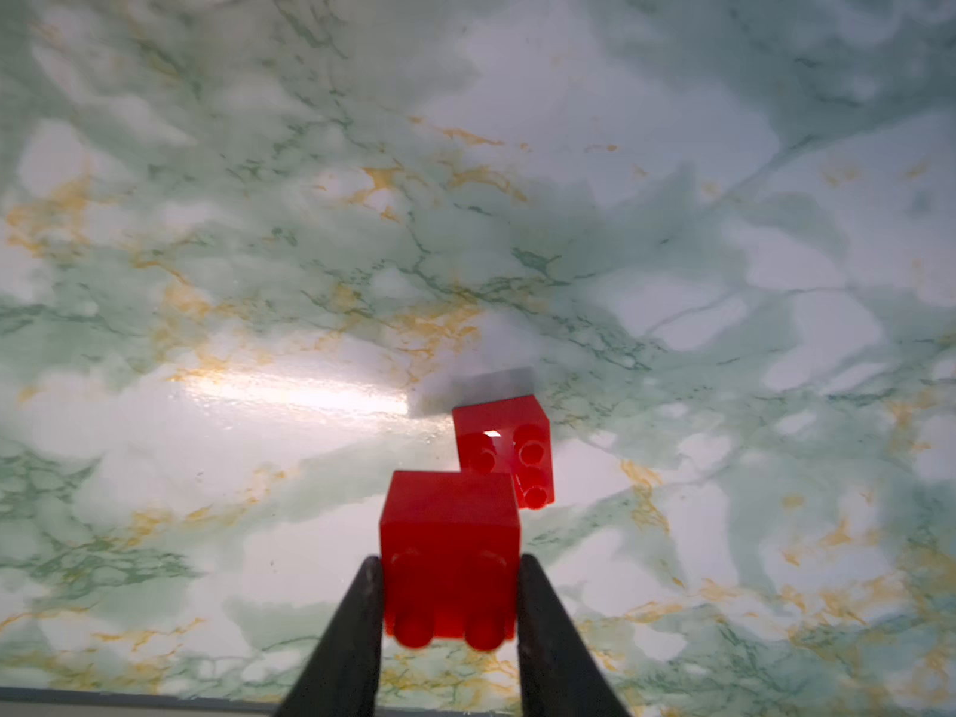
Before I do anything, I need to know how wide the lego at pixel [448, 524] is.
2.9 centimeters.
